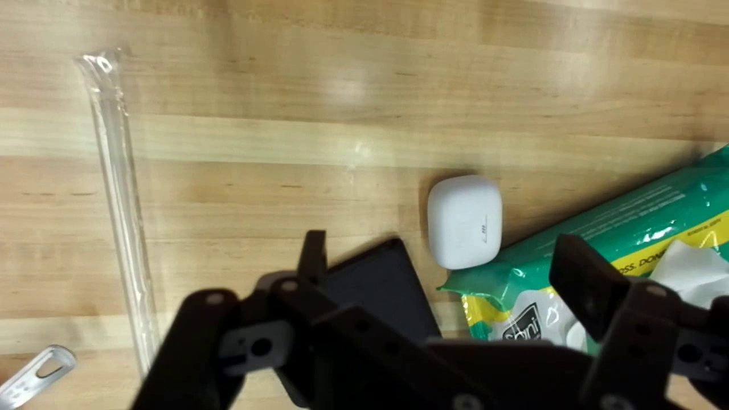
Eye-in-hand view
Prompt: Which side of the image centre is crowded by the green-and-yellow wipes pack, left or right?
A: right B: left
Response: A

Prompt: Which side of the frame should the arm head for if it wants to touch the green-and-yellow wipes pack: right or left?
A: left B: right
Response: B

